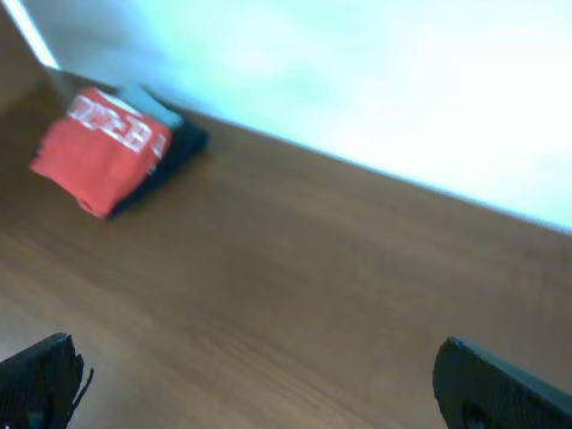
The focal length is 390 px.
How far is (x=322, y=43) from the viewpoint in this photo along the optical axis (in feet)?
1.897

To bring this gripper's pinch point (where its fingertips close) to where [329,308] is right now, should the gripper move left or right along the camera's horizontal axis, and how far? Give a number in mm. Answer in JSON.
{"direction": "right", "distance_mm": 72}

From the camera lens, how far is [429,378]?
0.532 meters

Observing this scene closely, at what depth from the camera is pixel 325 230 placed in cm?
67.3

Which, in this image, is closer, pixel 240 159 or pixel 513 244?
pixel 513 244

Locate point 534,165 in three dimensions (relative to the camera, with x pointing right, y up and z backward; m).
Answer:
(0.356, 0.071, -0.581)

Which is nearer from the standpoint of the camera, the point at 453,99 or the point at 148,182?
the point at 453,99

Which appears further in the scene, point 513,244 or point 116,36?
point 116,36

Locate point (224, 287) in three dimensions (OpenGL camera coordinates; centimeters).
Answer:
(-9.9, -11.8, -61.6)

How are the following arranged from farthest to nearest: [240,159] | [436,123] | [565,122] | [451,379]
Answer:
1. [240,159]
2. [436,123]
3. [565,122]
4. [451,379]

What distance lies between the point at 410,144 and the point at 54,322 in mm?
646

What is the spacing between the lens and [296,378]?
535 mm

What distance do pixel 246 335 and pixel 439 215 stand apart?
0.384 metres

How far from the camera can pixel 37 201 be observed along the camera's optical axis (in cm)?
73.1

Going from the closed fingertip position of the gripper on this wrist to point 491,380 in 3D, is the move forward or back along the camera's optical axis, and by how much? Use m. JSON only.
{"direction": "back", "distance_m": 0.018}

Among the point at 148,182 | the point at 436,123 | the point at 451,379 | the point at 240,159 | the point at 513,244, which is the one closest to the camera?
the point at 451,379

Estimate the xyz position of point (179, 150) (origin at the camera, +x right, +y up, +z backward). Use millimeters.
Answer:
(-209, 125, -743)

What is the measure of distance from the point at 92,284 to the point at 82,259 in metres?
0.057

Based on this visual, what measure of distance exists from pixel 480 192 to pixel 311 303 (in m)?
0.339

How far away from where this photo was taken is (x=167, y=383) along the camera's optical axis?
533 mm

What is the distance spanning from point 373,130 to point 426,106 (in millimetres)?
103

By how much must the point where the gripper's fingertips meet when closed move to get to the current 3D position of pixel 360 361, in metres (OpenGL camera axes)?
(0.110, -0.170, -0.452)

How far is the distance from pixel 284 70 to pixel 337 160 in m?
0.206

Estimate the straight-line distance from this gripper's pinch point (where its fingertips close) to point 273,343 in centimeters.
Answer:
49.3

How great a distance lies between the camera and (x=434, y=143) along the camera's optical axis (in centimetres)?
63.1

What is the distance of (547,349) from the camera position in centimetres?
55.1

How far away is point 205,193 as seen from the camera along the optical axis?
0.729 meters
